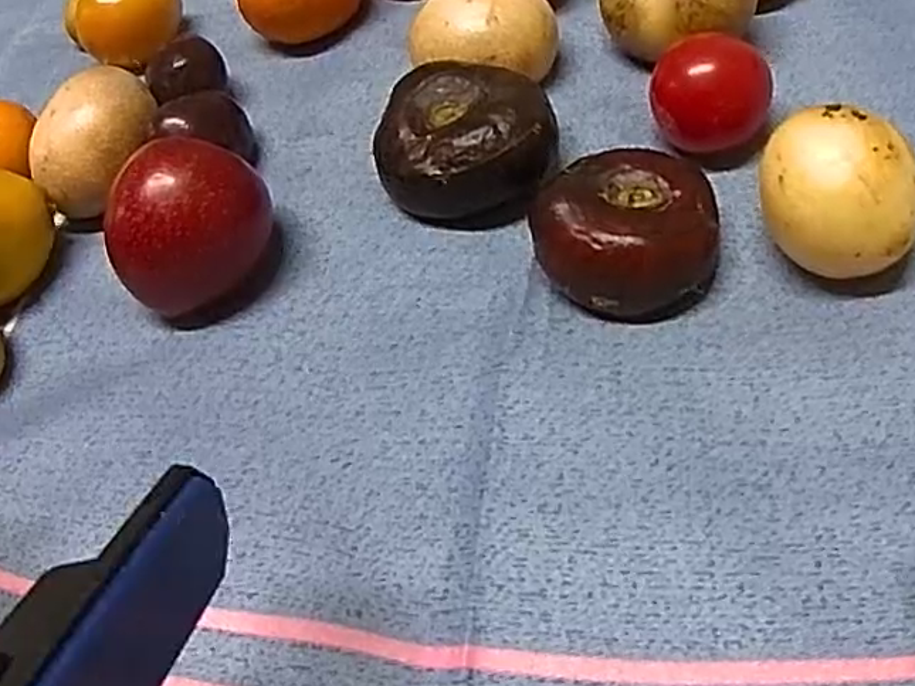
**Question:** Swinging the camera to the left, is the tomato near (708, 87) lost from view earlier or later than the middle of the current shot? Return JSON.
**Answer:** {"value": "earlier"}

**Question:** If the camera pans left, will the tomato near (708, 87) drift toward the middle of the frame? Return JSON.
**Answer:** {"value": "no"}

